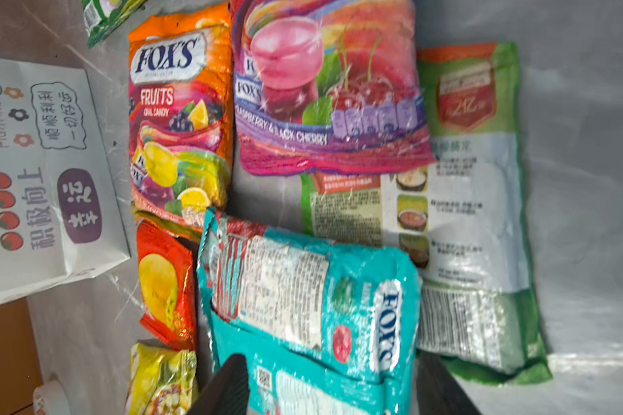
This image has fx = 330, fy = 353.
**Question:** Figure out the distance from the fingertips to the teal packet seen at column 309, row 294.
[A] 1.8 inches
[B] 8.5 inches
[C] 3.0 inches
[D] 5.0 inches
**Answer:** [C]

